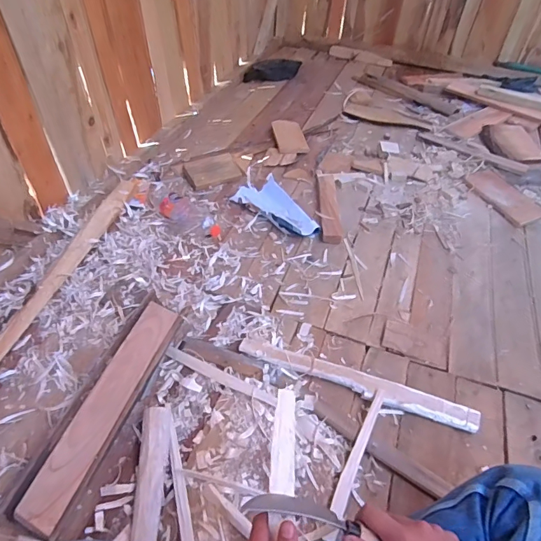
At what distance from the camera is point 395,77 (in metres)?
1.859

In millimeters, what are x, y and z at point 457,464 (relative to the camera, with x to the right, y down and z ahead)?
(314, 325, 715)

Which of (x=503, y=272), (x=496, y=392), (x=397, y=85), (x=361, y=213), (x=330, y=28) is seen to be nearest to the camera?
(x=496, y=392)

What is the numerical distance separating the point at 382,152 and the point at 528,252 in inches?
21.31

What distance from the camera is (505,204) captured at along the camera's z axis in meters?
1.217

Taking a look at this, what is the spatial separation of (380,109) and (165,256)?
3.530ft

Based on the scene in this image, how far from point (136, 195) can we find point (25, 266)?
33.6cm

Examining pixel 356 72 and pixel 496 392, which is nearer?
pixel 496 392

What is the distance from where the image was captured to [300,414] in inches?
28.97

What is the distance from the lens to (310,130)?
4.866 feet

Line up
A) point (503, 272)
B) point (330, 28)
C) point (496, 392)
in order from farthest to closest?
point (330, 28) → point (503, 272) → point (496, 392)

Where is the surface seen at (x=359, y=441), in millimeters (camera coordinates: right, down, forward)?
(149, 286, 713)

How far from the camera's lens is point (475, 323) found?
932 mm

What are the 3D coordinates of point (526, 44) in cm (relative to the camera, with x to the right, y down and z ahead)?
(113.0, -100.0, 188.3)

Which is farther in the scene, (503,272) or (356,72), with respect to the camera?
(356,72)

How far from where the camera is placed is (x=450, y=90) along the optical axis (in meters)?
1.742

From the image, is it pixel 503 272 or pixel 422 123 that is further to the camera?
pixel 422 123

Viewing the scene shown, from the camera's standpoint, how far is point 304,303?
92.6cm

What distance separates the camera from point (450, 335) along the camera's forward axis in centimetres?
90.2

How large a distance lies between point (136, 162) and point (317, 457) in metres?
0.945

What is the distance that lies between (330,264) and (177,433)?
0.522 m

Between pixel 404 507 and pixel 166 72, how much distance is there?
1.318m

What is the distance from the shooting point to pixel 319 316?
910 mm
